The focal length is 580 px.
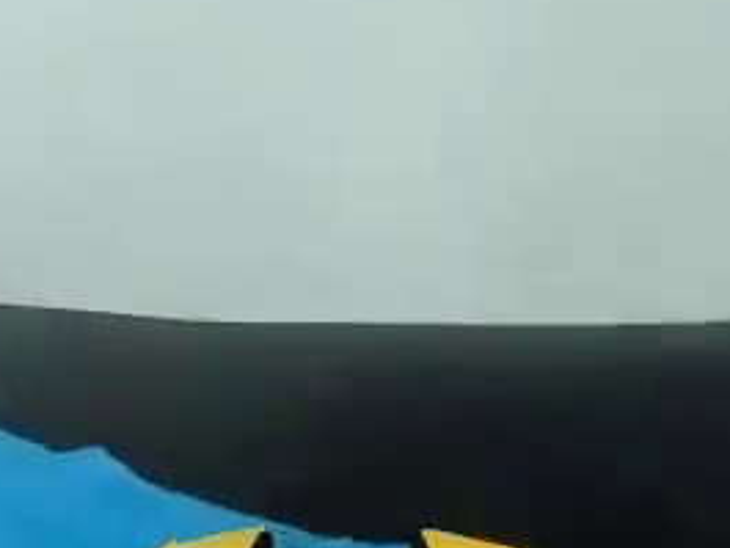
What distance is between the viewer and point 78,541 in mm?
160

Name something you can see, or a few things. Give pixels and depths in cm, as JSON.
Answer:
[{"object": "black table", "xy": [712, 433], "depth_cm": 20.3}]

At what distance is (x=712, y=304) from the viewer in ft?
1.041

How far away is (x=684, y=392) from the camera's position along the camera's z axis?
243 mm

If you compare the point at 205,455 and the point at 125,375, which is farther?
the point at 125,375

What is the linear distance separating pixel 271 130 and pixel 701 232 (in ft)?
0.949

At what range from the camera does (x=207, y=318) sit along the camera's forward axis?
452 mm

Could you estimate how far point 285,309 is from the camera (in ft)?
1.388

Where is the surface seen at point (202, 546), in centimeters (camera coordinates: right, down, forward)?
(-3.0, 5.1, 9.7)

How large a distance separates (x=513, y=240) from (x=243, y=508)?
233 millimetres

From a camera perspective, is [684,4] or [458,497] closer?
[458,497]

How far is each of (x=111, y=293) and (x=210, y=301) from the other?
4.39 inches

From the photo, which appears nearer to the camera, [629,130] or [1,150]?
[629,130]

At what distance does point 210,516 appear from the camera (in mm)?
188

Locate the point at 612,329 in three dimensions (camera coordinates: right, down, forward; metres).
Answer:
(0.153, 0.034, 0.337)

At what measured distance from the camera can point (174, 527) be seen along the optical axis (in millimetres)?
175

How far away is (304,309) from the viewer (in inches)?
16.46

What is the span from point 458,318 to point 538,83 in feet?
0.518
